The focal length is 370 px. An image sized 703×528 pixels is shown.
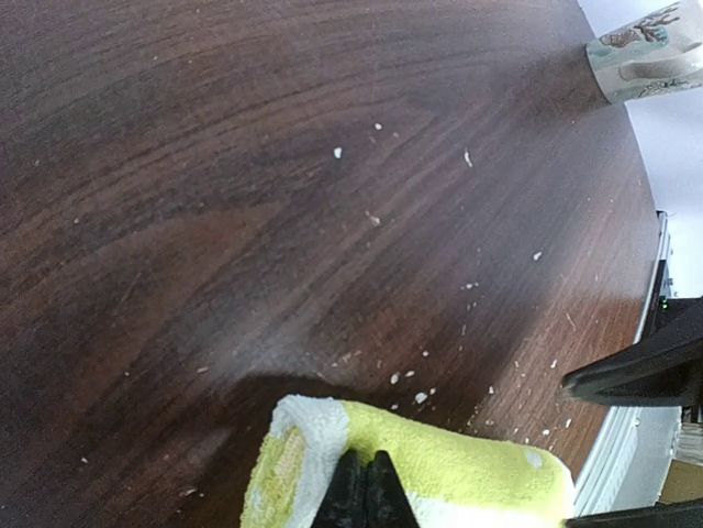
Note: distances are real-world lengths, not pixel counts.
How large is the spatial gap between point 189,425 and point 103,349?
0.098 feet

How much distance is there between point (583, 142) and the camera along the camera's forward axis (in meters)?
0.24

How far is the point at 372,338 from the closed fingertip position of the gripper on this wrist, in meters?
0.04

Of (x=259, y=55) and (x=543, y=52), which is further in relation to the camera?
(x=543, y=52)

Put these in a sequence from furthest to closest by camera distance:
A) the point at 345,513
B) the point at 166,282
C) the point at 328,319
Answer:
the point at 328,319
the point at 166,282
the point at 345,513

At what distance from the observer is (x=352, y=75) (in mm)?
121

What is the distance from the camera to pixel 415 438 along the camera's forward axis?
9.6 centimetres

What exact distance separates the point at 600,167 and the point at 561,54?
0.10 m

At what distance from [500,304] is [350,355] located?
0.269 ft

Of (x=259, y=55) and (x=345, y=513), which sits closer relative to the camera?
(x=345, y=513)

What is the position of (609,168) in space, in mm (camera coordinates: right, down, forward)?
(225, -96, 275)

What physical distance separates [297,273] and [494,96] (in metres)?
0.14

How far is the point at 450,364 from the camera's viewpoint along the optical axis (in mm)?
140

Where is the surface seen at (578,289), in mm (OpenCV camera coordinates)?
(142, 10, 213)

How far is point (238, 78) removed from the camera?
97 millimetres

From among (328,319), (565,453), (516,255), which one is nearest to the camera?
(328,319)

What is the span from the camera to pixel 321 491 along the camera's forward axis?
0.250 feet

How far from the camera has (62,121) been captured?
6.9 cm

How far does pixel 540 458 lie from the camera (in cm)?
12.1

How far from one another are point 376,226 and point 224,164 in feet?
0.17

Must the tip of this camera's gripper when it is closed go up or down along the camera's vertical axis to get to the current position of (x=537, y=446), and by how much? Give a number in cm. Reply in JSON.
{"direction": "down", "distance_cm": 4.6}

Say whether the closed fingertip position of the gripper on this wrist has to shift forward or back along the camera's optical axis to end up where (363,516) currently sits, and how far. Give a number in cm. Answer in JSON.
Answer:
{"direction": "back", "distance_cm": 2.6}

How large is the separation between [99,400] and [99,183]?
55 mm

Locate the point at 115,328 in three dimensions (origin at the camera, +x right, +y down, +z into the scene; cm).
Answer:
(-6.1, 1.3, 7.7)

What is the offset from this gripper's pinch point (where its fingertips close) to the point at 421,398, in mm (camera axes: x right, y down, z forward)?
(21, -7, 38)

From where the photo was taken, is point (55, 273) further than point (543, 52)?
No

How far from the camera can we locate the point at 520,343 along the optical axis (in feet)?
0.56
